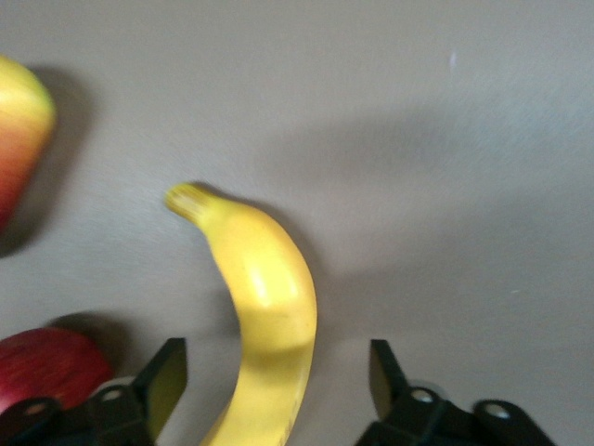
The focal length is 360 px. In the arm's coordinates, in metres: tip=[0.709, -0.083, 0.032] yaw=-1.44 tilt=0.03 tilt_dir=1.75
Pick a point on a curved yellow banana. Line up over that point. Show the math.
Curved yellow banana: pixel (263, 267)
Spot straight below the gripper: (277, 363)
Offset right in the image ≈ -0.005 m
Offset up in the image ≈ 0.045 m
Image right, in the arm's axes = (cos(yaw), sin(yaw)) = (cos(-1.44), sin(-1.44)) = (0.130, -0.991)
Image up, in the arm's axes = (-sin(yaw), cos(yaw)) = (0.991, 0.130)
Move = offset right · image right + offset up · image up = -0.005 · (0.130, -0.991) + 0.045 · (0.991, 0.130) = (0.044, 0.011) m
New position = tip + move = (0.709, -0.083) + (0.044, 0.011) = (0.753, -0.072) m
Distance to move = √(0.044² + 0.011²) = 0.045 m
Already lined up (within 0.02 m)? 0.045 ≥ 0.02, so no
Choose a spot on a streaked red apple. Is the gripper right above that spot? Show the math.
Streaked red apple: pixel (48, 361)
Spot straight below the gripper: (277, 363)
Offset right in the image ≈ -0.102 m
Offset up in the image ≈ 0.004 m
Image right, in the arm's axes = (cos(yaw), sin(yaw)) = (cos(-1.44), sin(-1.44)) = (0.130, -0.991)
Image up, in the arm's axes = (-sin(yaw), cos(yaw)) = (0.991, 0.130)
Move = offset right · image right + offset up · image up = -0.102 · (0.130, -0.991) + 0.004 · (0.991, 0.130) = (-0.009, 0.102) m
New position = tip + move = (0.709, -0.083) + (-0.009, 0.102) = (0.700, 0.019) m
Distance to move = √((-0.009)² + 0.102²) = 0.102 m
Lined up (within 0.02 m)? 0.102 ≥ 0.02, so no
